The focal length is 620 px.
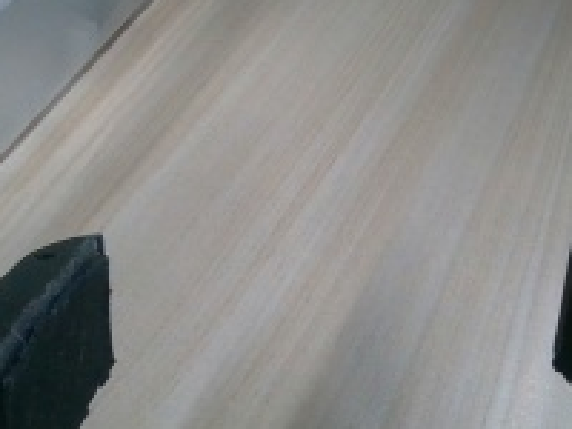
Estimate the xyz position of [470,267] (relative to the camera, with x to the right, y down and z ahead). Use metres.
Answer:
(0.050, 0.015, 0.169)

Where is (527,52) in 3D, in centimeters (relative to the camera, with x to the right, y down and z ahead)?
(8.6, -5.7, 22.2)

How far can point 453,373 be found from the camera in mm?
152

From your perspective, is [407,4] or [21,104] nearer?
[21,104]

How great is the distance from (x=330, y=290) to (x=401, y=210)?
34mm

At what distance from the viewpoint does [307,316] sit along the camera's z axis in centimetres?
15.4

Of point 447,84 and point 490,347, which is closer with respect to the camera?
point 490,347

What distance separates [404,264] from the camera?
0.166 m

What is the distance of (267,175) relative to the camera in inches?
6.90

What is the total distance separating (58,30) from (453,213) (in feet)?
0.378

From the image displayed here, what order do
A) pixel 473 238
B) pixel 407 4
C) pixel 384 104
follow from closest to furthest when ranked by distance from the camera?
pixel 473 238
pixel 384 104
pixel 407 4

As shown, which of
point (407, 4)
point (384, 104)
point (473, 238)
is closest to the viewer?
point (473, 238)

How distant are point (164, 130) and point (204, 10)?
53 mm

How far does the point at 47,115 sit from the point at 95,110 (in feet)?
0.044

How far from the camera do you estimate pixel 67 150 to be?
169 mm

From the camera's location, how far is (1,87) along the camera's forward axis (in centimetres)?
14.1

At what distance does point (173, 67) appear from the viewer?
0.192 m

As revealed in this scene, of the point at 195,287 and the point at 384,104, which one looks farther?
the point at 384,104

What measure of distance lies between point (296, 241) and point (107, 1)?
0.082 meters

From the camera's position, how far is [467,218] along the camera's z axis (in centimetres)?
17.8

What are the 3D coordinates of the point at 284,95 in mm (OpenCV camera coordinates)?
(0, -36, 192)

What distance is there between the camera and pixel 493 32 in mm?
225

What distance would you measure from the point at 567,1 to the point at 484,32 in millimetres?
46
